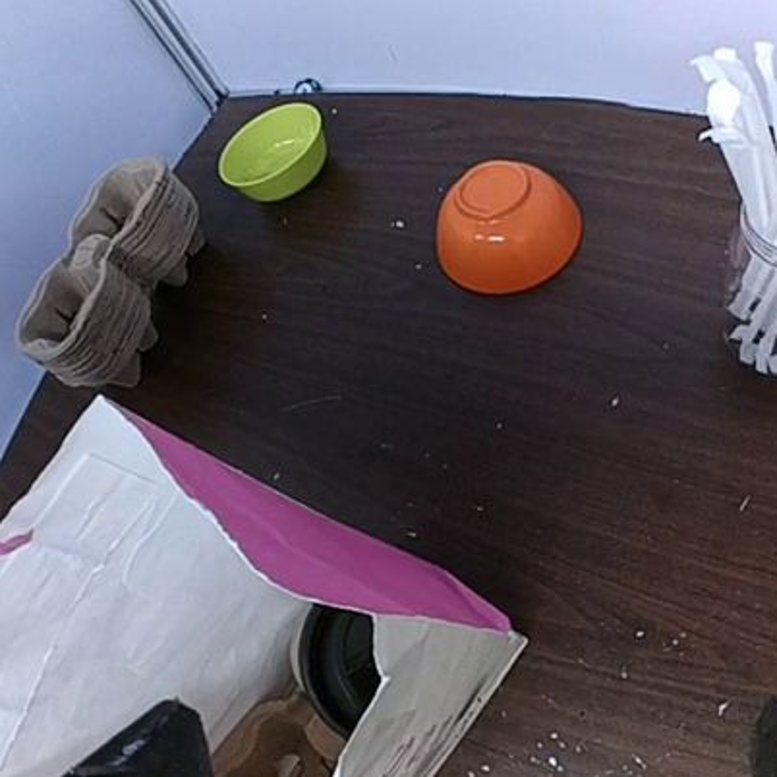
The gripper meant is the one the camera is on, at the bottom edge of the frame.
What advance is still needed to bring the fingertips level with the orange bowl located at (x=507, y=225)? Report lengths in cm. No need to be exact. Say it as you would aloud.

Forty-one centimetres

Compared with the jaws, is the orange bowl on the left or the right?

Right

